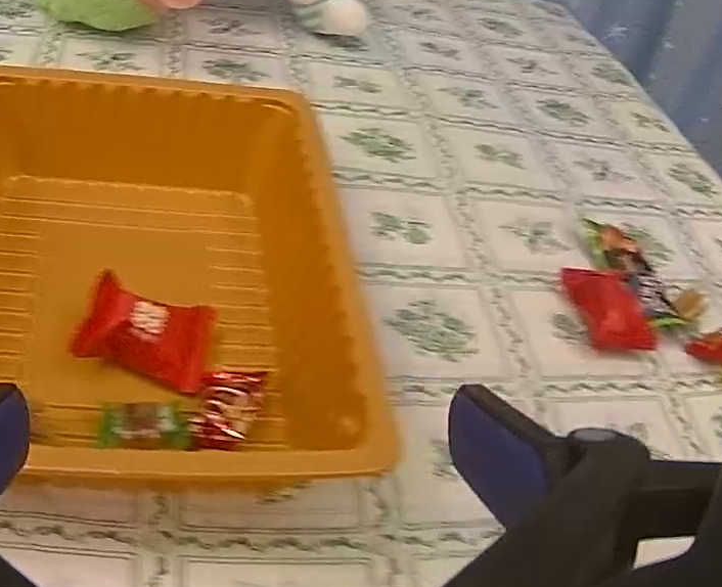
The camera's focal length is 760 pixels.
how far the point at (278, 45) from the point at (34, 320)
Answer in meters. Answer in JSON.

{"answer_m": 0.371}

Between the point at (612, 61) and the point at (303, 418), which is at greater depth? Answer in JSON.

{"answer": "point at (612, 61)"}

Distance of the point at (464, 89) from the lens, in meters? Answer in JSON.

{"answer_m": 0.663}

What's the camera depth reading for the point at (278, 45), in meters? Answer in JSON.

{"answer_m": 0.642}

